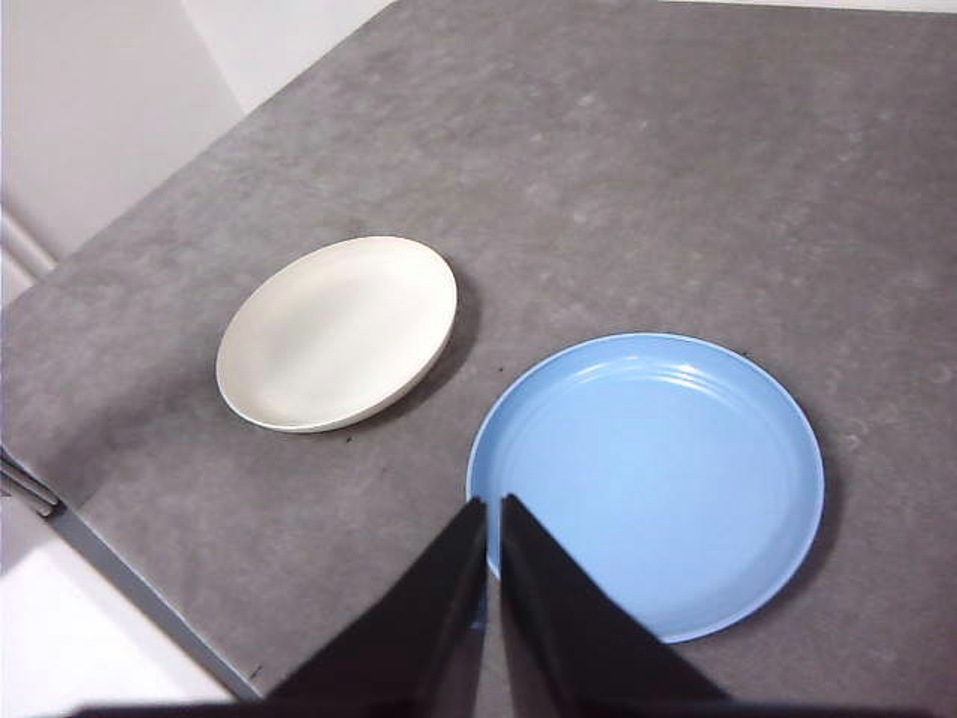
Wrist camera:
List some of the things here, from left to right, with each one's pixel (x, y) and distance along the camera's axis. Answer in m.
1. white plate: [346, 329]; 0.558 m
2. blue plate: [687, 482]; 0.396 m

